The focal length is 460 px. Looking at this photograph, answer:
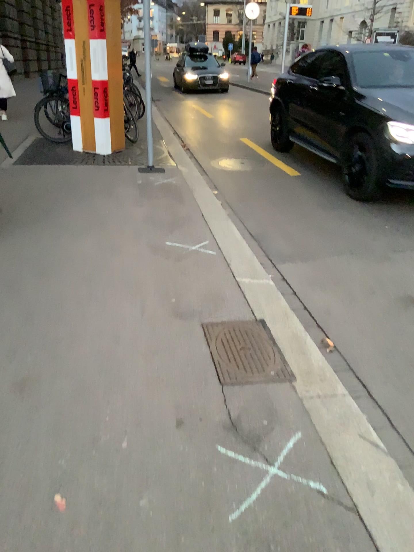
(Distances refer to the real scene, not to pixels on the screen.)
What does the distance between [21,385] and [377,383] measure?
1688 mm

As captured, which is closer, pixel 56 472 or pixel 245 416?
pixel 56 472

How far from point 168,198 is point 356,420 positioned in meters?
3.26

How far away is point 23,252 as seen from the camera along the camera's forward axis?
3334mm

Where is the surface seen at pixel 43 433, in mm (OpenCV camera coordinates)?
(-632, 634, 1774)

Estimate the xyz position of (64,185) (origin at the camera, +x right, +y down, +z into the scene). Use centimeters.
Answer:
(-153, -91, 494)

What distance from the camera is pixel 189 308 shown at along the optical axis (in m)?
2.70

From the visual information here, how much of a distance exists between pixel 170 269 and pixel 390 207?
287 centimetres

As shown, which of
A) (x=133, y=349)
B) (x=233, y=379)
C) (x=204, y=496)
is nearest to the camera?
(x=204, y=496)

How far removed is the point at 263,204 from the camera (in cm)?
484

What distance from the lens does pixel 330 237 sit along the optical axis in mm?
4113

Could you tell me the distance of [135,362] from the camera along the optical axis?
2215 millimetres

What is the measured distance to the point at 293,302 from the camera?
302cm

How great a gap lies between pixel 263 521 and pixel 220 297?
151 cm

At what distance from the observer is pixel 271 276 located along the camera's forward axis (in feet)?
11.0

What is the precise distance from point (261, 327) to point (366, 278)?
1.23m

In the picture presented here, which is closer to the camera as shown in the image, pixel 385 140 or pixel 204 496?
pixel 204 496

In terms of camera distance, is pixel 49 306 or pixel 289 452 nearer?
pixel 289 452

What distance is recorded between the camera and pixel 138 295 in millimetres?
2807

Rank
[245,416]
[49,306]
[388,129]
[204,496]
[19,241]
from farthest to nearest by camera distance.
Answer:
1. [388,129]
2. [19,241]
3. [49,306]
4. [245,416]
5. [204,496]

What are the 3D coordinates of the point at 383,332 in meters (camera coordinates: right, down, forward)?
(1.05, 0.37, 2.70)

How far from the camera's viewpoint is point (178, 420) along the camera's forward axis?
1868 millimetres

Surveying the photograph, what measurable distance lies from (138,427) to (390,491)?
960mm
